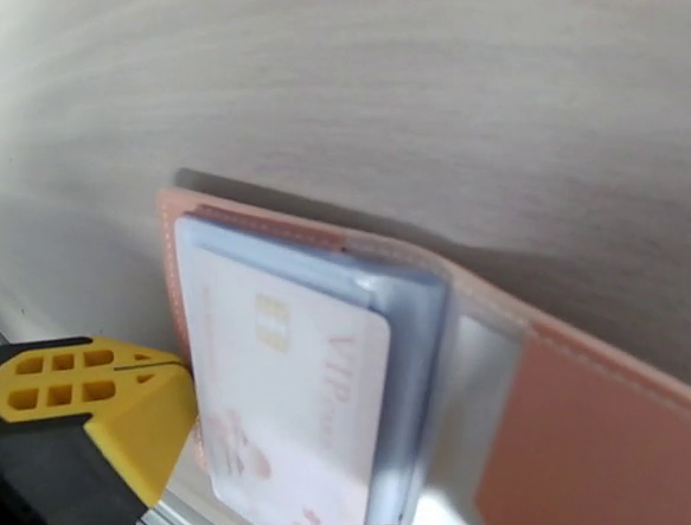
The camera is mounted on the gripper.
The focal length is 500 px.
**Give me the range from the camera to the white card at 292,410. Measure in centimetres.**
10.9

**Under 5 centimeters from the camera, point 198,306?**
no

**Can you tell how far point 624,277 is from the camera? Measure in centimetres.**
7.2

**Is the separation between point 500,45 and the camera under 4 centimeters?**
no

**What distance is point 395,147 from the camera at? Measure in centimetres.**
9.0

**Where along the depth axis is point 667,231, counting from the camera? Measure in centimetres.**
6.5

